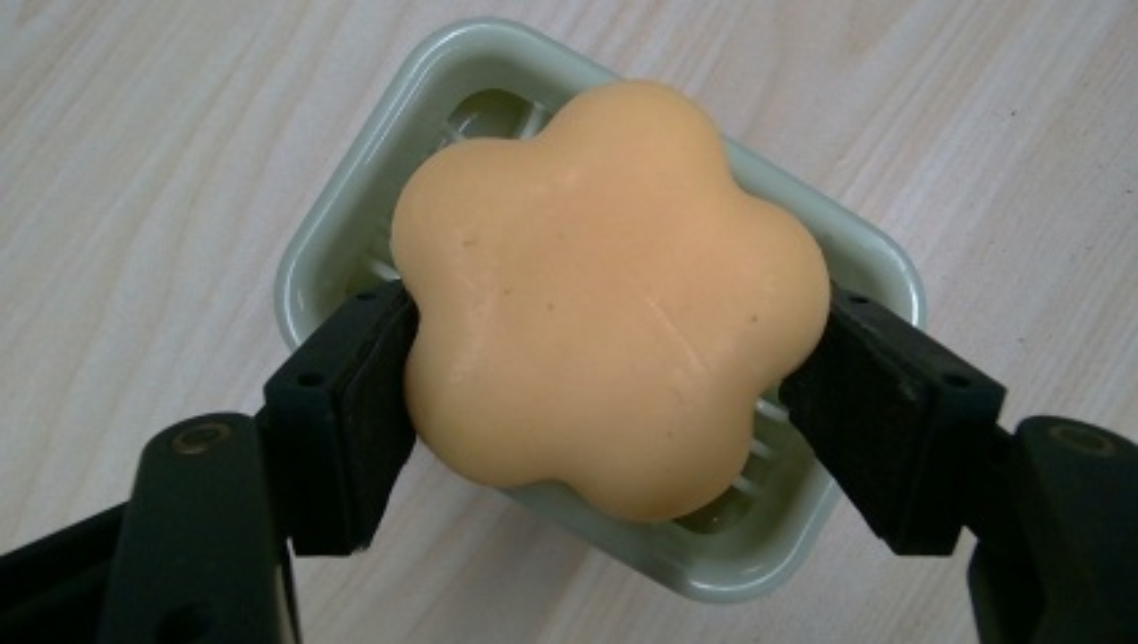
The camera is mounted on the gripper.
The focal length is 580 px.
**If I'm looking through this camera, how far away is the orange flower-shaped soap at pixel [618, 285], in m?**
0.077 metres

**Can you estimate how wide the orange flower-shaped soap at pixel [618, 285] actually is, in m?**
0.055 metres

